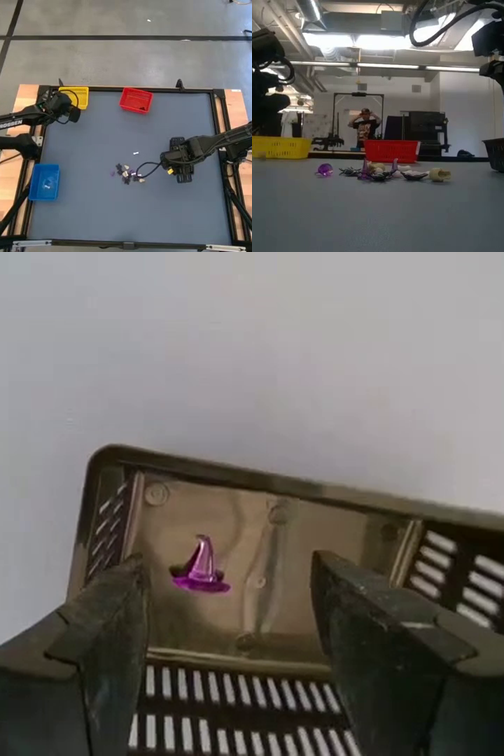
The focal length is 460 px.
The small shiny purple witch hat at x=199, y=567 closer than 20 centimetres to the fingertips?
=> yes
